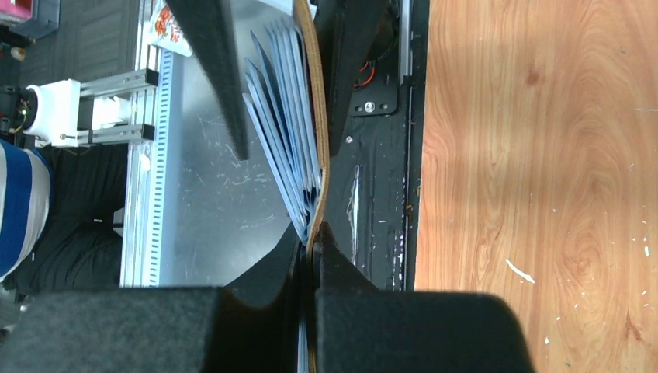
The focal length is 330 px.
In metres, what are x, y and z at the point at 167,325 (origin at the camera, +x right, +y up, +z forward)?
(-0.015, -0.013, 0.032)

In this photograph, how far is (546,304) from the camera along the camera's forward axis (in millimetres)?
339

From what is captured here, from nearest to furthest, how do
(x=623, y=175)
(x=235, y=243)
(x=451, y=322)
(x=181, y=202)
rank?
(x=451, y=322) → (x=623, y=175) → (x=235, y=243) → (x=181, y=202)

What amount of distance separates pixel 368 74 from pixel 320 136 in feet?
1.154

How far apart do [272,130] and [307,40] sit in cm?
3.1

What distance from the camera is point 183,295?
3.3 centimetres

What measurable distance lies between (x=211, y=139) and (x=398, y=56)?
34.3 cm

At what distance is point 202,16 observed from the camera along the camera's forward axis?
10.1 cm

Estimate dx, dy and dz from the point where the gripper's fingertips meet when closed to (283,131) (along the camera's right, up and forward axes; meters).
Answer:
(-0.009, 0.038, -0.034)

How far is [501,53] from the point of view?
0.373 metres

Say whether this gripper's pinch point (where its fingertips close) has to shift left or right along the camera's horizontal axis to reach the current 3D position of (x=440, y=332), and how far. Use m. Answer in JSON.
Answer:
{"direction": "right", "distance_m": 0.017}

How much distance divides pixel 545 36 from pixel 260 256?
460mm

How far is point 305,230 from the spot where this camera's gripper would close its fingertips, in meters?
0.031

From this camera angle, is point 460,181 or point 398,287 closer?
point 460,181

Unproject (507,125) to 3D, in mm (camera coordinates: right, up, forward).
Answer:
(200, 65, 366)

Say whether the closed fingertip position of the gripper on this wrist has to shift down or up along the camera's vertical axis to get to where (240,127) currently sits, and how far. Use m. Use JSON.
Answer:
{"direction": "up", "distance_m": 0.043}

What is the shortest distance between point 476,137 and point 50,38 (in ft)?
11.688

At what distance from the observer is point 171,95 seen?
64.3cm

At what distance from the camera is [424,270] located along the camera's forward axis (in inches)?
15.70

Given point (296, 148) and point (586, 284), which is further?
point (586, 284)

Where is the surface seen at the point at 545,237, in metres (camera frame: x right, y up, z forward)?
(0.227, -0.055, 0.343)

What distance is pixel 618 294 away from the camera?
31.3cm

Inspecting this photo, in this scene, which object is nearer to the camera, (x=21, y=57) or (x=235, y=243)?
(x=235, y=243)

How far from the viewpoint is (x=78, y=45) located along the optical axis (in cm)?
247.9

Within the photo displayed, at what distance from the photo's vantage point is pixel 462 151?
38.7 cm

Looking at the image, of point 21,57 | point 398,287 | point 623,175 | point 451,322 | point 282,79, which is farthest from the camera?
point 21,57

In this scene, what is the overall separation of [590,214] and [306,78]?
0.350 meters
